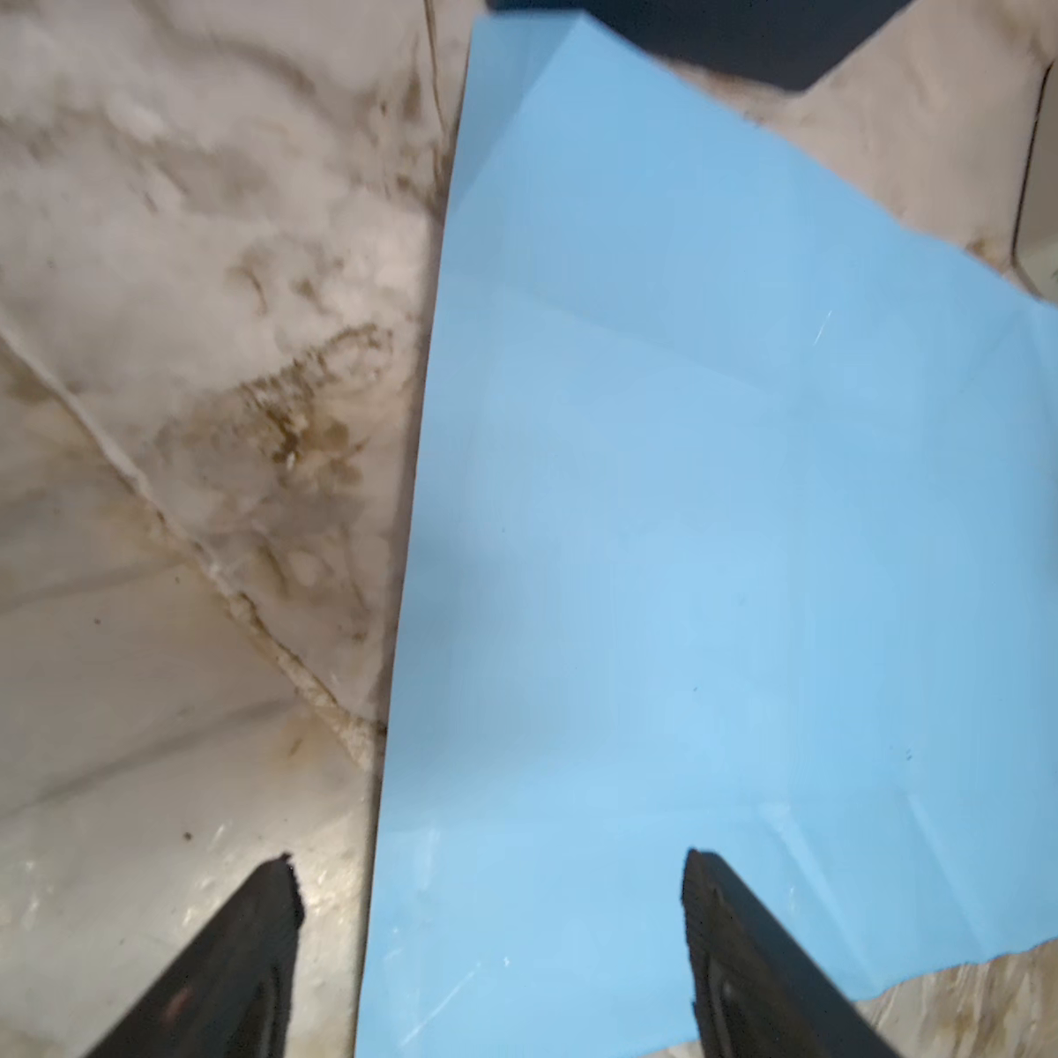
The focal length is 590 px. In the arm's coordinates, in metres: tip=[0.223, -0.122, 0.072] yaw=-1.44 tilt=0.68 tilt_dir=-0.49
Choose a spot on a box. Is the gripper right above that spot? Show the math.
Box: at (713, 36)
Where the gripper would land: (384, 792)
Error right in the image ≈ 0.095 m
Error up in the image ≈ 0.206 m
Image right, in the arm's axes = (cos(yaw), sin(yaw)) = (cos(-1.44), sin(-1.44)) = (0.130, -0.991)
Image up, in the arm's axes = (-sin(yaw), cos(yaw)) = (0.991, 0.130)
Move = error right * image right + error up * image up = 0.095 * (0.130, -0.991) + 0.206 * (0.991, 0.130) = (0.216, -0.067) m
New position = tip + move = (0.223, -0.122) + (0.216, -0.067) = (0.439, -0.189) m
Distance to move = sqrt(0.216^2 + (-0.067)^2) = 0.226 m
Lined up (within 0.02 m)? 0.226 >= 0.02, so no
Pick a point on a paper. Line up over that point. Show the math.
Paper: at (803, 596)
Where the gripper would land: (384, 792)
Error right in the image ≈ 0.151 m
Error up in the image ≈ 0.046 m
Image right, in the arm's axes = (cos(yaw), sin(yaw)) = (cos(-1.44), sin(-1.44)) = (0.130, -0.991)
Image up, in the arm's axes = (-sin(yaw), cos(yaw)) = (0.991, 0.130)
Move = error right * image right + error up * image up = 0.151 * (0.130, -0.991) + 0.046 * (0.991, 0.130) = (0.065, -0.144) m
New position = tip + move = (0.223, -0.122) + (0.065, -0.144) = (0.288, -0.266) m
Distance to move = sqrt(0.065^2 + (-0.144)^2) = 0.158 m
Lined up before moving (within 0.02 m)? 0.158 >= 0.02, so no
